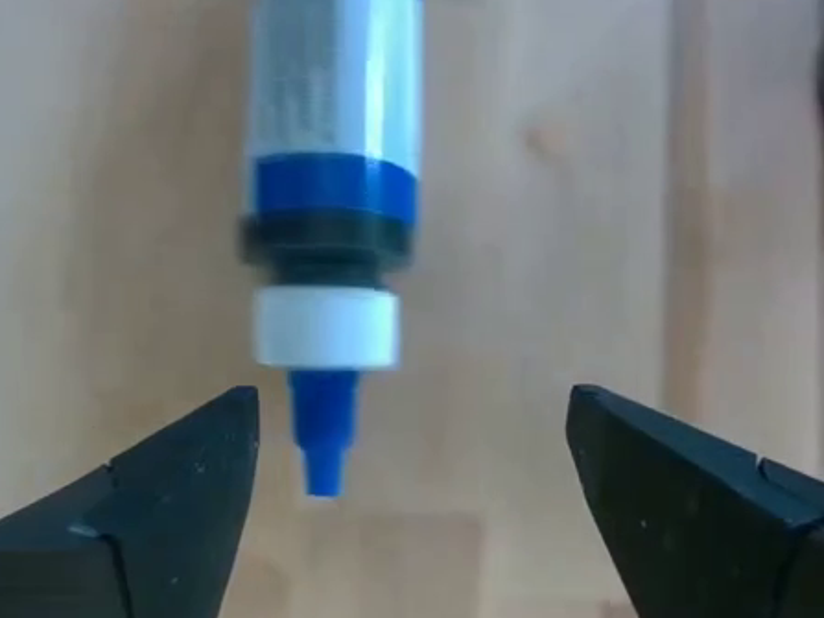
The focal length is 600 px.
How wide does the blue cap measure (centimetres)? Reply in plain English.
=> 1.1cm
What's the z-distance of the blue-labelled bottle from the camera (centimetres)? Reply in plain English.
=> Depth: 10.6cm.
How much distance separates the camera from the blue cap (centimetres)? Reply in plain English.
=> Its depth is about 10.8cm.
